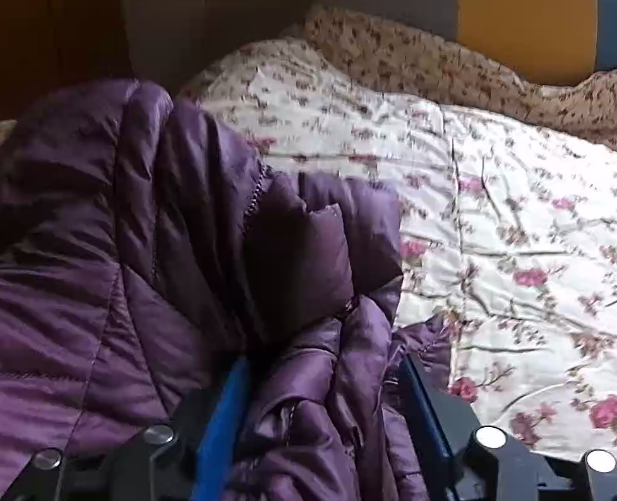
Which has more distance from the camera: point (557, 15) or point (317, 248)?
point (557, 15)
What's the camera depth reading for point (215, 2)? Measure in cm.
120.8 cm
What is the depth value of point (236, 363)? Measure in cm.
10.6 cm
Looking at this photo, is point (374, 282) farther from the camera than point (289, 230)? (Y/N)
Y
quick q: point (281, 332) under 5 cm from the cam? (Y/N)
N
